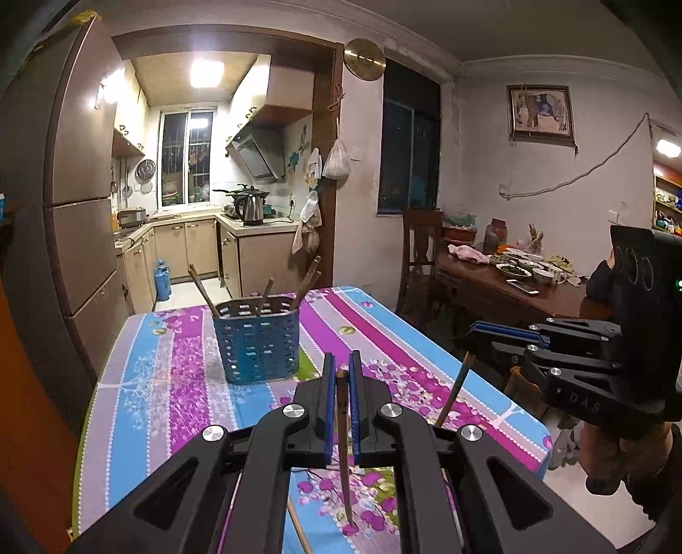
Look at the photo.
the blue perforated utensil holder at (256, 339) compared to pixel (278, 241), nearer - the blue perforated utensil holder at (256, 339)
the blue perforated utensil holder at (256, 339)–the chair at (420, 256) distance - 1.95 metres
sensor-to-chair at (420, 256) distance - 2.15 metres
sensor-to-pixel (426, 298) distance - 1.99 metres
pixel (440, 97) vs pixel (143, 310) nearer - pixel (143, 310)
pixel (379, 404) distance to camera - 0.09 metres
pixel (426, 298) → pixel (143, 310) length - 2.25 metres
deeper object, pixel (400, 114) vs pixel (517, 380) - pixel (400, 114)
